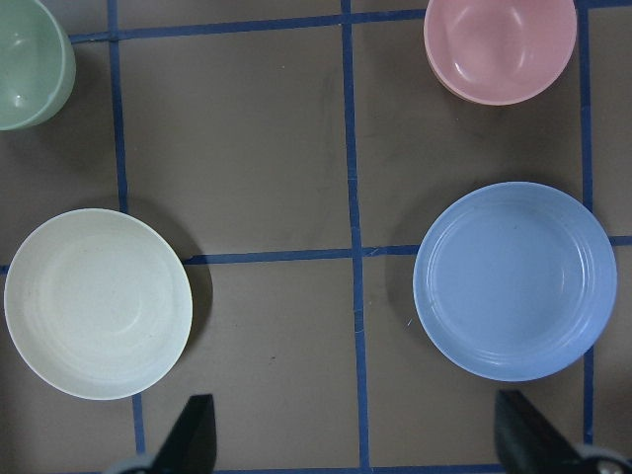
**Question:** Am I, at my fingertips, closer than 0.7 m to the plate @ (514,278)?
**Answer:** Yes.

